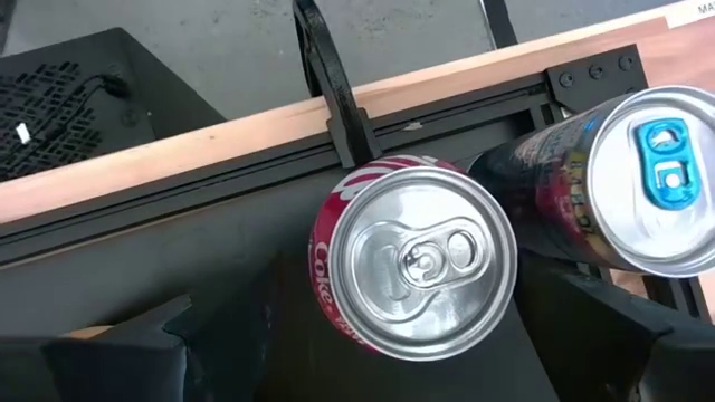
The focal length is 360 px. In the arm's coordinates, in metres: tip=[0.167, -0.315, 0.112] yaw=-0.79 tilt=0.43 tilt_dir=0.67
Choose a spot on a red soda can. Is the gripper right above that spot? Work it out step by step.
Red soda can: pixel (425, 262)
Going straight down, the gripper lands at: (397, 263)
Gap right in the image ≈ 0.005 m
Gap up in the image ≈ 0.001 m
Image right, in the arm's axes = (cos(yaw), sin(yaw)) = (cos(-0.79), sin(-0.79)) = (0.704, -0.710)
Image up, in the arm's axes = (-sin(yaw), cos(yaw)) = (0.710, 0.704)
Move = gap right * image right + gap up * image up = 0.005 * (0.704, -0.710) + 0.001 * (0.710, 0.704) = (0.004, -0.003) m
Goal = tip + move = (0.167, -0.315) + (0.004, -0.003) = (0.171, -0.318) m
Length of the move = sqrt(0.004^2 + (-0.003)^2) = 0.005 m
Lined up (within 0.02 m)? 0.005 < 0.02, so yes
